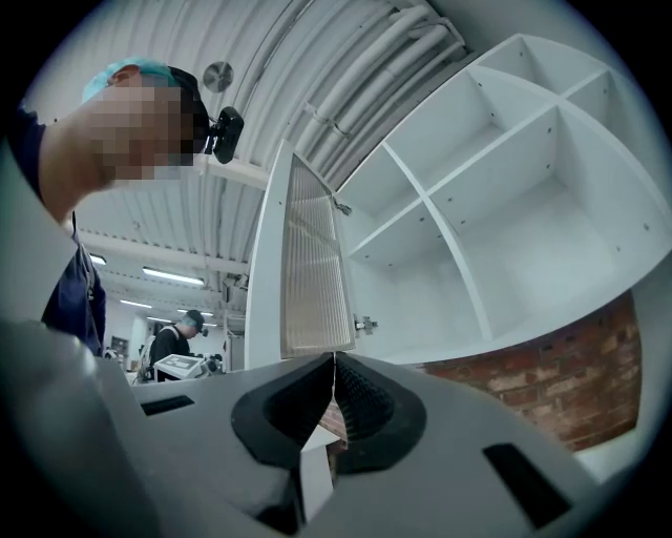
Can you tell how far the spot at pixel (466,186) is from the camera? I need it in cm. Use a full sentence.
The camera depth at the spot at pixel (466,186) is 26.9 cm.

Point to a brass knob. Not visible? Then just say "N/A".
N/A

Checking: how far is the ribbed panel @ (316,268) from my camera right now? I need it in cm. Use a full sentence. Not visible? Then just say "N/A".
The estimated depth of the ribbed panel @ (316,268) from the camera is 34.3 cm.

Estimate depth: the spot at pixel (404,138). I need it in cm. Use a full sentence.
The range from the camera to the spot at pixel (404,138) is 42.0 cm.

